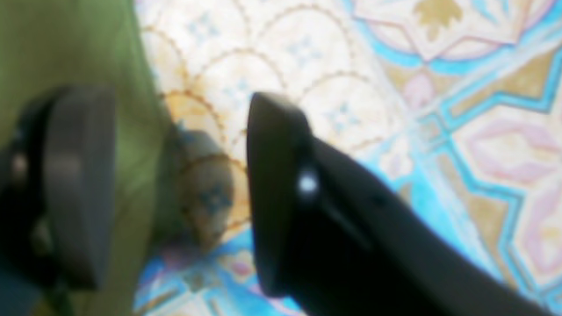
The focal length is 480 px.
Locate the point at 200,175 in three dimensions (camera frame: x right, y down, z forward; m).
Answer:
(-0.031, 0.007, 0.184)

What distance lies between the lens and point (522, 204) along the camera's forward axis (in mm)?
201

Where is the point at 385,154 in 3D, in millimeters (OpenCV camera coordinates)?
(37, -2, 193)

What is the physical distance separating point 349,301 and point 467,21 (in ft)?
0.465

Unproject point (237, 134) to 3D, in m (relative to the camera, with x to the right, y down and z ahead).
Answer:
(-0.017, -0.009, 0.184)

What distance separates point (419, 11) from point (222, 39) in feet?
0.234

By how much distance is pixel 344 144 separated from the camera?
0.625 ft

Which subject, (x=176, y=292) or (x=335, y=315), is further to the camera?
(x=176, y=292)

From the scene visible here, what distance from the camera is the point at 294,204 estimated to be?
8.7cm

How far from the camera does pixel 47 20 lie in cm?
17.0

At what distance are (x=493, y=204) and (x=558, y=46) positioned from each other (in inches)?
2.38

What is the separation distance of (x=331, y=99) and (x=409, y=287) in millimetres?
126

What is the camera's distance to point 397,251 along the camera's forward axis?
7.3 centimetres

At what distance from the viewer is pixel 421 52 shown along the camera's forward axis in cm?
19.1

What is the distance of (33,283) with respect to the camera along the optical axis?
86 millimetres

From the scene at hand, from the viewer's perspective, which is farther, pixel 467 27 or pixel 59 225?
pixel 467 27

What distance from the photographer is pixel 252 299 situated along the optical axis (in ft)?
0.629

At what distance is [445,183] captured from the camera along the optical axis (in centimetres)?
19.7

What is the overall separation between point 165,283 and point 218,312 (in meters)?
0.024

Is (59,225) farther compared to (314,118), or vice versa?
(314,118)

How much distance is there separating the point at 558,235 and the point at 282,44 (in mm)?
124
